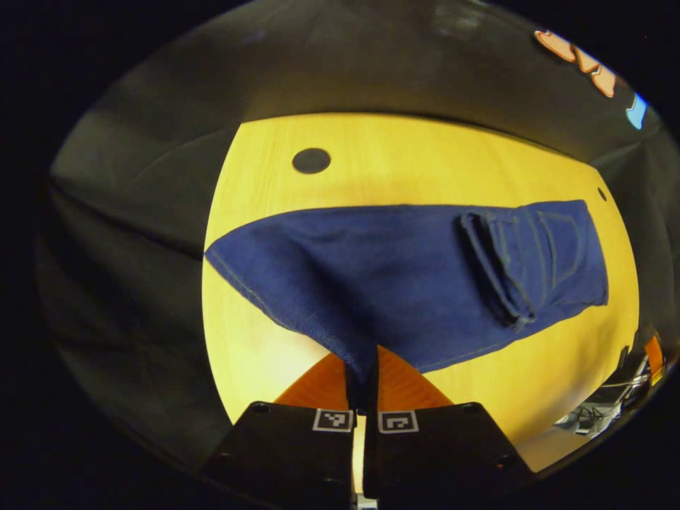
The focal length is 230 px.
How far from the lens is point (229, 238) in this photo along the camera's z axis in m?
0.238

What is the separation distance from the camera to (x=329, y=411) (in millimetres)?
66

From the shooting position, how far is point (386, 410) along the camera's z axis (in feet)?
0.227

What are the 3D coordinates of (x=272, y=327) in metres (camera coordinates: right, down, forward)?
(-0.077, 0.090, 0.233)

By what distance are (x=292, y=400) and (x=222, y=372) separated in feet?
0.669

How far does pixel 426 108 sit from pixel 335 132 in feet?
0.525

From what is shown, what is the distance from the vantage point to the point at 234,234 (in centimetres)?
24.0

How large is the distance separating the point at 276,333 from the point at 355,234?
0.155 metres

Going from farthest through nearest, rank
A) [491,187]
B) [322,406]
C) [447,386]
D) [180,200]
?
[180,200]
[491,187]
[447,386]
[322,406]

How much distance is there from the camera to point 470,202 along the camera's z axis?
0.930 ft

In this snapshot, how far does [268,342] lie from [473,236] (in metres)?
0.279

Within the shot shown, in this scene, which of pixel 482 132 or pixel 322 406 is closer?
pixel 322 406

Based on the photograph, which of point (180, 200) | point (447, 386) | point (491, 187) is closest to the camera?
point (447, 386)

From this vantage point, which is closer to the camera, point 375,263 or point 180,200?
point 375,263

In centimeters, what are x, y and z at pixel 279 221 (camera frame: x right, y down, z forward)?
(-7.2, -4.5, 25.7)

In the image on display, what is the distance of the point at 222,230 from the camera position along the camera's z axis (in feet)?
0.872

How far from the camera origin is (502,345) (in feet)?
0.718

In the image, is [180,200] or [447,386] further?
[180,200]

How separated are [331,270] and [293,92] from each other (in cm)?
29.4

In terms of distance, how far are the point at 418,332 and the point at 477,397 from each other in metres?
0.150

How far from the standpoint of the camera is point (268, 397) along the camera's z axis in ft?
0.687

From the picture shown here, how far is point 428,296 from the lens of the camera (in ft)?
0.797

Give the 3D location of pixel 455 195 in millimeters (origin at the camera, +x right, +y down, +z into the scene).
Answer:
(165, -99, 286)
